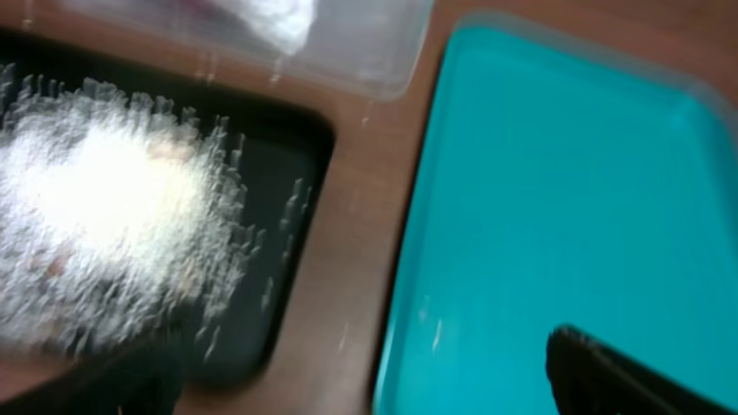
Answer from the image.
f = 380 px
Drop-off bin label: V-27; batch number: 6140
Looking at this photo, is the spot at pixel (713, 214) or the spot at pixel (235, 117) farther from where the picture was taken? The spot at pixel (713, 214).
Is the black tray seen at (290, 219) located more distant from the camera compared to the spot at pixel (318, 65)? No.
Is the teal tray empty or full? The teal tray looks almost entirely empty, with just a few small specks in it.
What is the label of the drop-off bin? The drop-off bin is labelled V-27.
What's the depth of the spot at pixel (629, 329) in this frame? 268 millimetres.
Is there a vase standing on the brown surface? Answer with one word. No
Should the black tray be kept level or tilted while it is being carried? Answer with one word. Level
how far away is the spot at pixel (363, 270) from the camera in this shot 256 millimetres.
